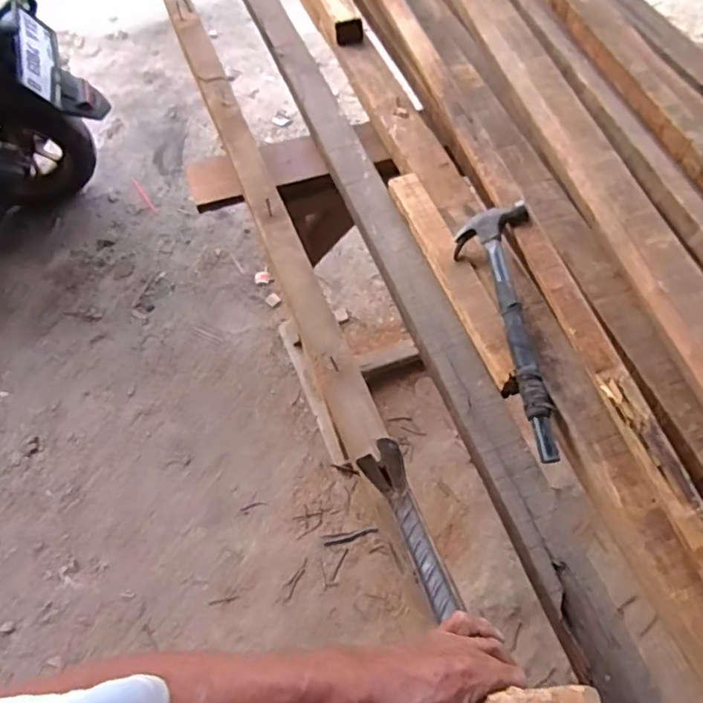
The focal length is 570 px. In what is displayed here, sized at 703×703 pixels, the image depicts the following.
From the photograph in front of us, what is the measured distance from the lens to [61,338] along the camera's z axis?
174.3 centimetres

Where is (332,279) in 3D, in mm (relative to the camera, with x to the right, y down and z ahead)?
(-60, -231, 1830)

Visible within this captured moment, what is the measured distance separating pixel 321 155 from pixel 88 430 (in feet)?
3.484

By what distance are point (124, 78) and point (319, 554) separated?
2.068 meters

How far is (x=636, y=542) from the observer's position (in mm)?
604

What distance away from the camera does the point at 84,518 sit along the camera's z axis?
1.461m

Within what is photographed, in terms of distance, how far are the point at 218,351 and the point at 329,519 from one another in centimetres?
61.1

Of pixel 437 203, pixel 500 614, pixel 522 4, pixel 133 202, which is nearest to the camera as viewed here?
pixel 437 203

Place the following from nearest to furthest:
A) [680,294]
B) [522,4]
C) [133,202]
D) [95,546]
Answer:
1. [680,294]
2. [522,4]
3. [95,546]
4. [133,202]

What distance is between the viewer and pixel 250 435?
156.1cm

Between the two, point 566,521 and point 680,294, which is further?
point 566,521

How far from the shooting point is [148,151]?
2152 millimetres

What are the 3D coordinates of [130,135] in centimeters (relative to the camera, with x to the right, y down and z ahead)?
(-83.3, -81.4, 216.6)

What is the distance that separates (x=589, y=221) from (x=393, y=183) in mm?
291

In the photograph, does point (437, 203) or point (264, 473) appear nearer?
point (437, 203)

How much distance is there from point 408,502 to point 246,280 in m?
1.352

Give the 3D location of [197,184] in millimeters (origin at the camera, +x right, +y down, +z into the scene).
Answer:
(-266, -288, 991)

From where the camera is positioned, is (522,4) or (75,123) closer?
(522,4)

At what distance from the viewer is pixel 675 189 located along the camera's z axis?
750mm

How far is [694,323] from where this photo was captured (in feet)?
2.144

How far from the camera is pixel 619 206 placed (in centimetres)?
74.2

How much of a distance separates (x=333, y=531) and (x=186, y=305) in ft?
2.752

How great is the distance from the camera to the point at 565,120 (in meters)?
0.839
